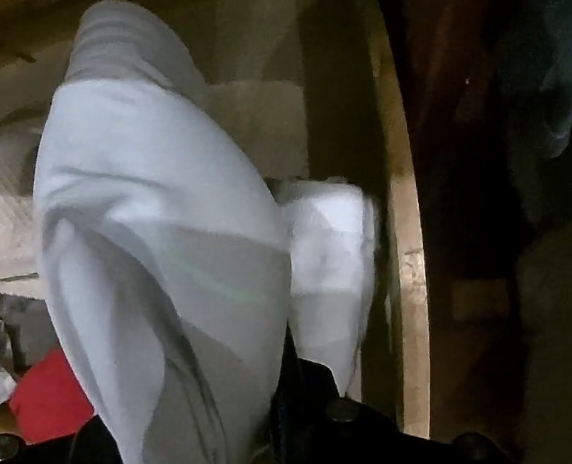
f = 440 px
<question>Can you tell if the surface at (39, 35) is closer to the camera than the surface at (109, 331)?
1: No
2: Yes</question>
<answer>1: No</answer>
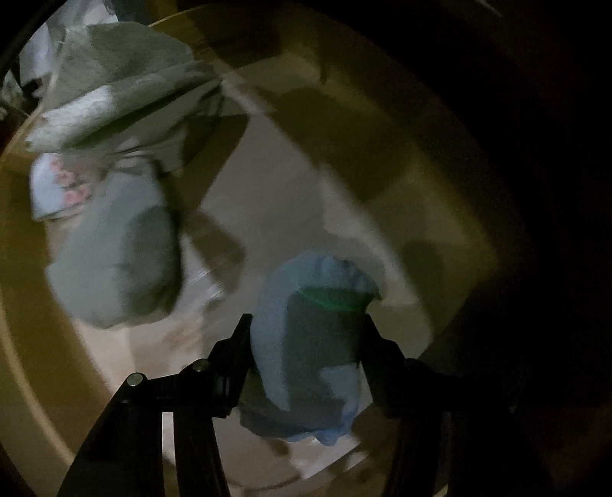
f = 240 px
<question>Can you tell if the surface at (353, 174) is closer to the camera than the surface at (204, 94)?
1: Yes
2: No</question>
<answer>2: No</answer>
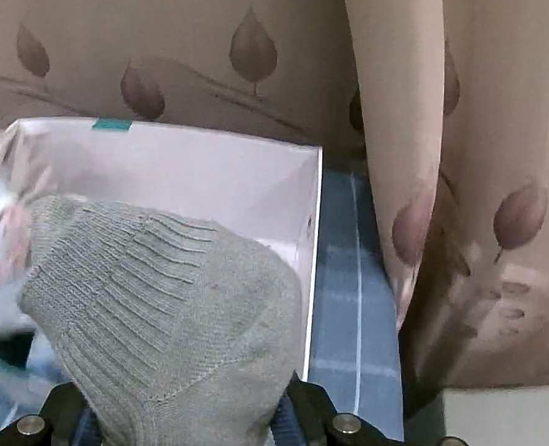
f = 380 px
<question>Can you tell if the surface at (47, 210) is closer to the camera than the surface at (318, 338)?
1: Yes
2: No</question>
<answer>1: Yes</answer>
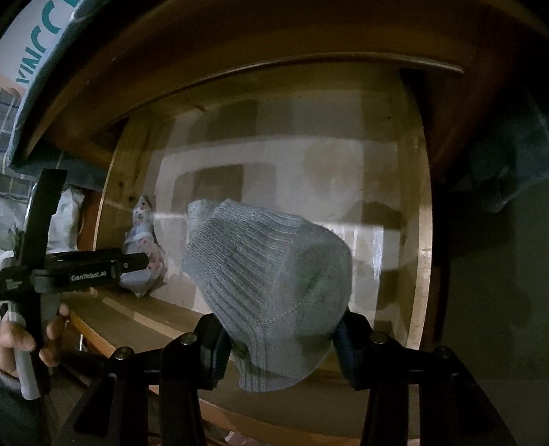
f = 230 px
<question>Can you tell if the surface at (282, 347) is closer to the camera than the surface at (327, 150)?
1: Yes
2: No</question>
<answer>1: Yes</answer>
